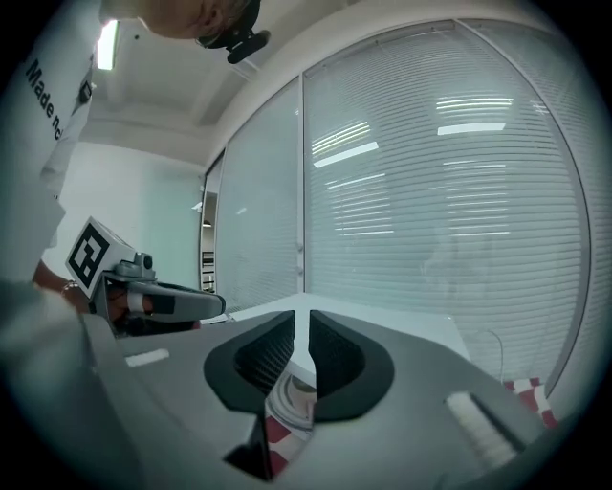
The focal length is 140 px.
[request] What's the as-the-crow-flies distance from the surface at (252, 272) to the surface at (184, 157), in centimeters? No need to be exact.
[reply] Roughly 227 cm.
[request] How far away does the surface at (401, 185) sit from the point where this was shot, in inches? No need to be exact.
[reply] Close to 15 in.
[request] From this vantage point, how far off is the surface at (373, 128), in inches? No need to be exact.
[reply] It's roughly 17 in from the lens.
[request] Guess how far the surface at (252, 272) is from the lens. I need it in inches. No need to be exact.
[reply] 32 in, roughly.
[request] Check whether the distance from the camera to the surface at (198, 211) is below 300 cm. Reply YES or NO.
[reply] YES.
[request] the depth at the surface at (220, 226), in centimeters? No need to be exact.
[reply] The camera is 118 cm from the surface at (220, 226).
